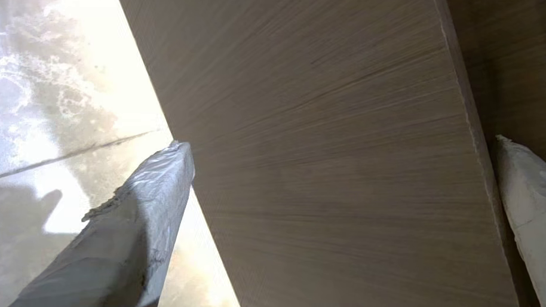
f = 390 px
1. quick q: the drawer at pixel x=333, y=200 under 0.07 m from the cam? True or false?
False.
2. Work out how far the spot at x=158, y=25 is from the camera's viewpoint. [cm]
25.5
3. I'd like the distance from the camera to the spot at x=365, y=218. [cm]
14.4
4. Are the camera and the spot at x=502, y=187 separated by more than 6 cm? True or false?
True.
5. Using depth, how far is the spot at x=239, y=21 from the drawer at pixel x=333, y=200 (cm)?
8.8
